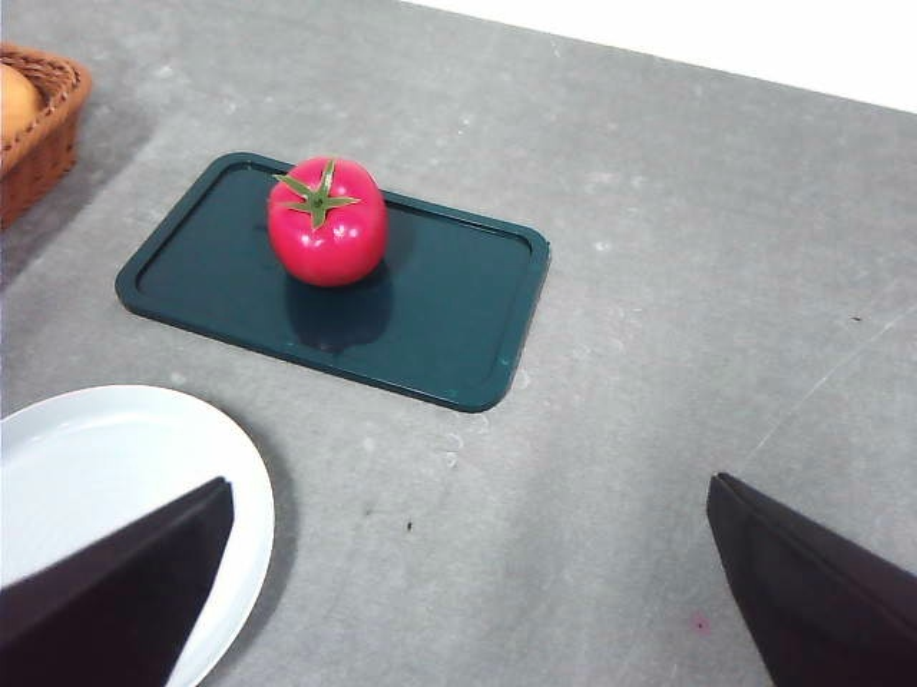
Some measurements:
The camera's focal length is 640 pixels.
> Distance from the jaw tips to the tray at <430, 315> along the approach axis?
31.0cm
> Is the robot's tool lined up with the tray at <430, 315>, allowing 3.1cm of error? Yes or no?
no
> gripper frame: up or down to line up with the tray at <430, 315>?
down
